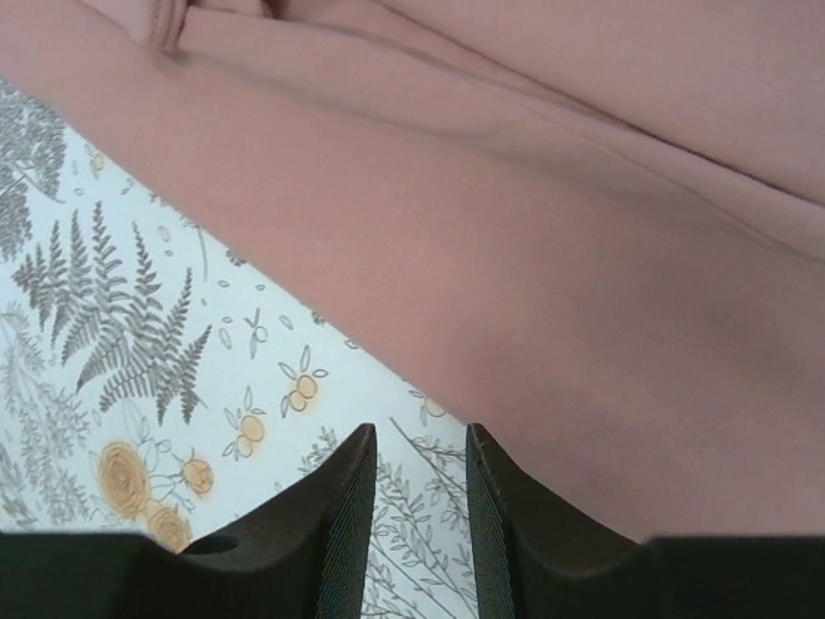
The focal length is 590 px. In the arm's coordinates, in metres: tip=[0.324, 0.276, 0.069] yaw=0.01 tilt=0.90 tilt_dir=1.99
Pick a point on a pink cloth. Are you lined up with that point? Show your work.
Pink cloth: pixel (607, 220)
Where the gripper would land if lowered vertically: (492, 408)
Gap right in the picture ~ 0.037 m
Gap up in the picture ~ 0.060 m
Picture right, in the arm's axes = (cos(yaw), sin(yaw)) = (cos(0.01), sin(0.01)) = (1.000, 0.010)
Picture up, in the arm's axes = (-sin(yaw), cos(yaw)) = (-0.010, 1.000)
Move = gap right * picture right + gap up * picture up = 0.037 * (1.000, 0.010) + 0.060 * (-0.010, 1.000) = (0.036, 0.060) m
Target = tip + move = (0.324, 0.276) + (0.036, 0.060) = (0.360, 0.336) m
Length of the move = sqrt(0.036**2 + 0.060**2) = 0.070 m
Lined up (within 0.02 m)? 0.070 >= 0.02, so no
